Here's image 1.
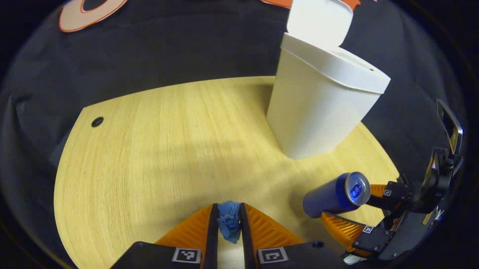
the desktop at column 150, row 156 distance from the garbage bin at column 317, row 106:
0.379 meters
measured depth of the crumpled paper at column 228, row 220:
0.113 meters
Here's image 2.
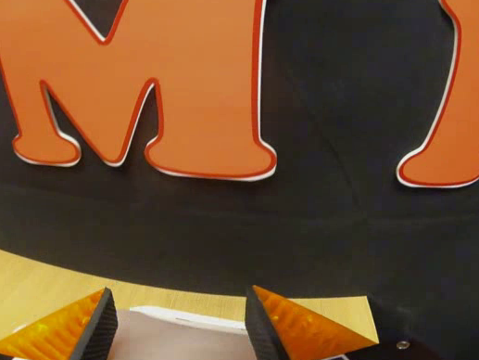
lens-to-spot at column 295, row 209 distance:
0.354 meters
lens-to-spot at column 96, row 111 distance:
0.271 meters
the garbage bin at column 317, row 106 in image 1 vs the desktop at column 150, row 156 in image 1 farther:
the desktop
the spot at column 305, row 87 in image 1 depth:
0.237 meters
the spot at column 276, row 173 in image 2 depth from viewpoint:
0.320 meters
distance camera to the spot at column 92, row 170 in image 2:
0.331 meters
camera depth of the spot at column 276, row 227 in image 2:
0.378 meters
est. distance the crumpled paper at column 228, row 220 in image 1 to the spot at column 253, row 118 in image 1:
0.381 meters
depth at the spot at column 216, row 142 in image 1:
0.390 meters
